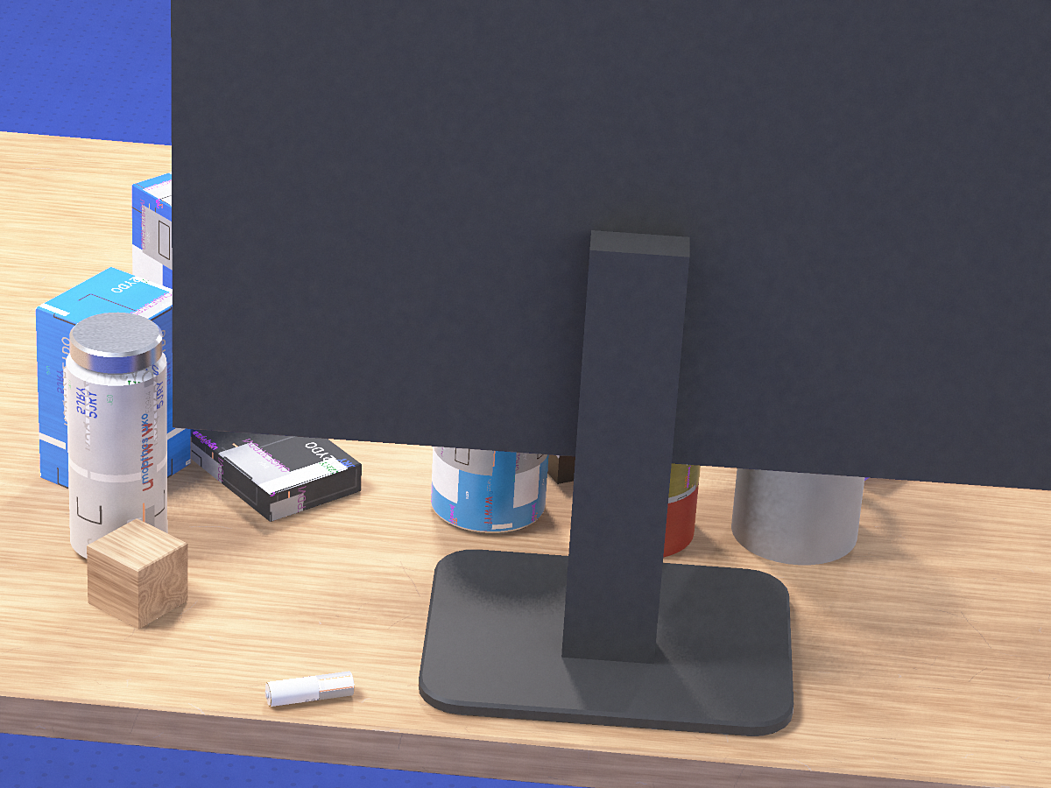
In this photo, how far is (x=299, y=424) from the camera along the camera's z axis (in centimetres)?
178.7

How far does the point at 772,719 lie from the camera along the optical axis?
1780 mm

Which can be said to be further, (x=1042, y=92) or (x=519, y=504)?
(x=519, y=504)

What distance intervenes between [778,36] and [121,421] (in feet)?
1.552

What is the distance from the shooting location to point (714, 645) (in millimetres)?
1844

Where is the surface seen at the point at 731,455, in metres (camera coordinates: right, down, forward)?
(0.120, 0.036, 1.782)

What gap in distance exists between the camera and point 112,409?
6.042 feet

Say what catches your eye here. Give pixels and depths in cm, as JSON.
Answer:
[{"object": "battery", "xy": [309, 688], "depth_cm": 178.0}, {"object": "box", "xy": [277, 469], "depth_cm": 197.4}]

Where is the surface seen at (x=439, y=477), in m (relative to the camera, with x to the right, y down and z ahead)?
(-0.055, 0.053, 1.956)

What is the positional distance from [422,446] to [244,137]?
404 mm

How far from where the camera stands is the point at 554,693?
179.1cm

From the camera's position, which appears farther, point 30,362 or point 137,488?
point 30,362

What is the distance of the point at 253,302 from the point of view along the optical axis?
175.0cm

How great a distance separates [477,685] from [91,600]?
0.248m

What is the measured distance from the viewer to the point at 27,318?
2.181 meters

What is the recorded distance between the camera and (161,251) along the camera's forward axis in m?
2.005

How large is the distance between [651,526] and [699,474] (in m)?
0.177

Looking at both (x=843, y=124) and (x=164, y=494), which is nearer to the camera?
(x=843, y=124)
